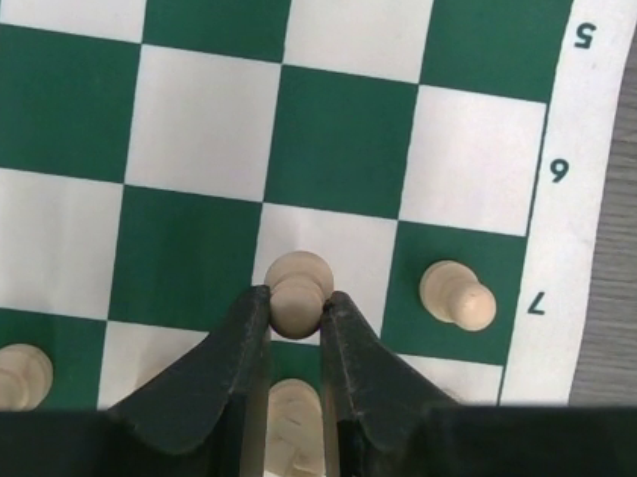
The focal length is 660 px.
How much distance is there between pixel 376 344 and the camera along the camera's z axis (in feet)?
0.35

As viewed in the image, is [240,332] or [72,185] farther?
[72,185]

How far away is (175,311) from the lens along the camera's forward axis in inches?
6.96

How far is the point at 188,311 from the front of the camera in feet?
0.58

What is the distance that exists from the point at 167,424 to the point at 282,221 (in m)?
0.11

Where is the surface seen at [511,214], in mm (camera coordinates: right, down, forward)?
(53, -7, 182)

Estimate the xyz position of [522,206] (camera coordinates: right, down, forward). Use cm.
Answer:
(5.6, -0.9, 18.2)

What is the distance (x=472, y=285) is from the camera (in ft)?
0.52

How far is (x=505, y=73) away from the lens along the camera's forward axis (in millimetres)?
177

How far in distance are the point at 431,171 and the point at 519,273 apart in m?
0.04

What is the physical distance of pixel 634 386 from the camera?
0.629ft

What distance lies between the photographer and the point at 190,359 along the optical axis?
0.326ft

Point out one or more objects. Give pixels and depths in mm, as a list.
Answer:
- cream pawn (296, 277): 142 mm

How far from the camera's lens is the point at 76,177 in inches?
6.72

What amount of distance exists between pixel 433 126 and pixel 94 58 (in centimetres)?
9.1

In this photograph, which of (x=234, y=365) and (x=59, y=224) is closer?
(x=234, y=365)

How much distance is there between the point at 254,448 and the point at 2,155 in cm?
11.4
